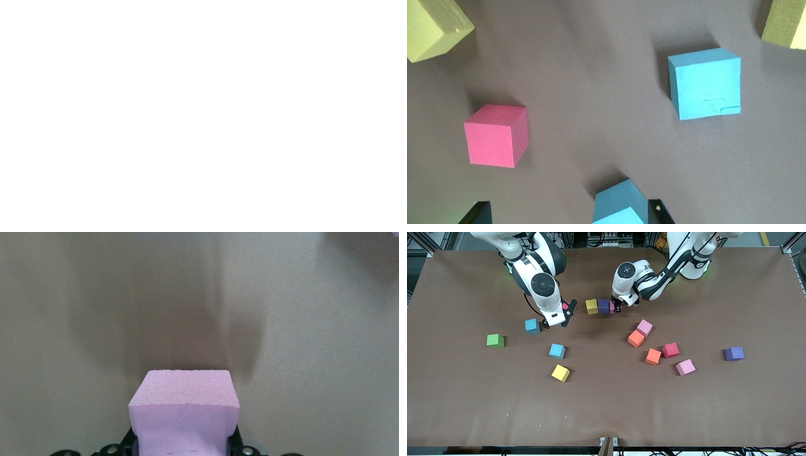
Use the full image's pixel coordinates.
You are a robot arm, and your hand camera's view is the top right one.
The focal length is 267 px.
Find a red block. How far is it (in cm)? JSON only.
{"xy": [498, 135], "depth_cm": 31.8}
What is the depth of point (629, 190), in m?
0.362
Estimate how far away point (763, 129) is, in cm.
33.2
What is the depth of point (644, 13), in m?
0.300
